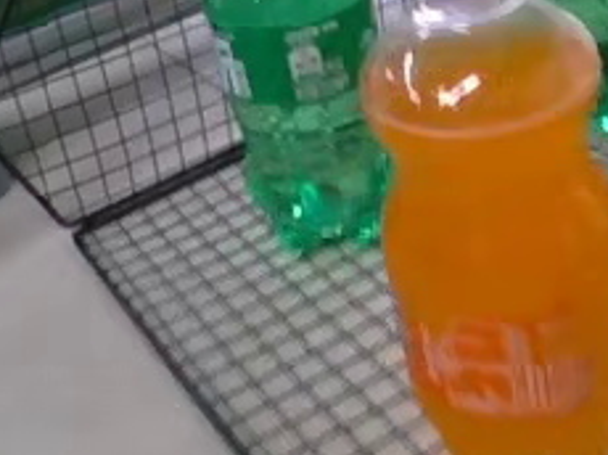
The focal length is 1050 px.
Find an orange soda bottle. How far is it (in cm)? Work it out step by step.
Location: (514, 207)
Opposite edges: (386, 202), (606, 174)
Apparent size = √((606 - 386)² + (202 - 174)²) = 222 px
Actual size ≈ 5.5 cm
Depth = focal length × actual size / apparent size = 1050 × 5.5 / 222 = 26.0 cm
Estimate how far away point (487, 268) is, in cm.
26.0
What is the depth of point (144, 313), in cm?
40.4
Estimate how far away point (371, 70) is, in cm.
26.6
